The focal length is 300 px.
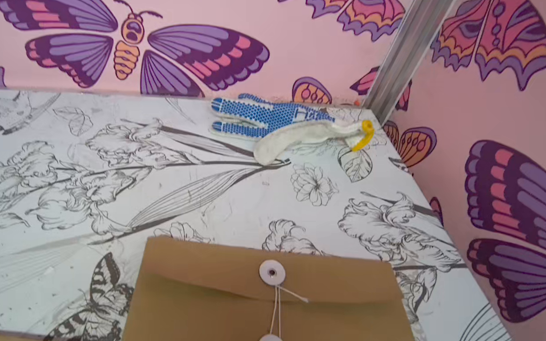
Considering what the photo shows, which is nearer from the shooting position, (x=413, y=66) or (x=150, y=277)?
(x=150, y=277)

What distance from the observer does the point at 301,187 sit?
36.8cm

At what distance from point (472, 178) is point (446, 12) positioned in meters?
0.207

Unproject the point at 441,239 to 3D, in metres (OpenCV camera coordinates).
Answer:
(0.180, 0.072, 0.358)

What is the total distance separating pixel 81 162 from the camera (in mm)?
315

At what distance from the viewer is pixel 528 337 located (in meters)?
0.327

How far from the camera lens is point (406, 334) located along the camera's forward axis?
0.267m

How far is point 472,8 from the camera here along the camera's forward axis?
0.415 metres

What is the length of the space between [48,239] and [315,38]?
420mm

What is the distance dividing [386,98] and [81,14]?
462 mm

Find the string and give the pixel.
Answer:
(276, 309)

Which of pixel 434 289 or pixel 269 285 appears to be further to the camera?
pixel 434 289

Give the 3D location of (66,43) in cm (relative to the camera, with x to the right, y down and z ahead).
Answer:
(-28.6, -16.4, 38.9)

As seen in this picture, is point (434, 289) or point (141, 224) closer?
point (141, 224)

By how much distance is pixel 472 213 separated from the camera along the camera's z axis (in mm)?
394

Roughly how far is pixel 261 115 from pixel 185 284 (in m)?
0.244

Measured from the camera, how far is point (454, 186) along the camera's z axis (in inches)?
16.54

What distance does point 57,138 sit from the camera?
33.1cm
